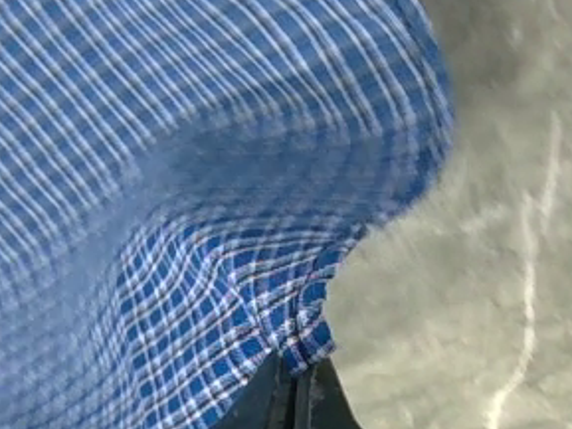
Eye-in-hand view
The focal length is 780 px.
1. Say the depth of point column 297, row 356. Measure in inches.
I'd estimate 5.5 in.
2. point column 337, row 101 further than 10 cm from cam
yep
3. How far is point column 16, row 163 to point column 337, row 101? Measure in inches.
Close to 3.7 in.
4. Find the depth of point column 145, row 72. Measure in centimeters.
That's 19.8 cm.
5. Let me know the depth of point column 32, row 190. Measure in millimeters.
It's about 220 mm away.
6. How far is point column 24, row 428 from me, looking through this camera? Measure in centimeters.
Its depth is about 24.3 cm.
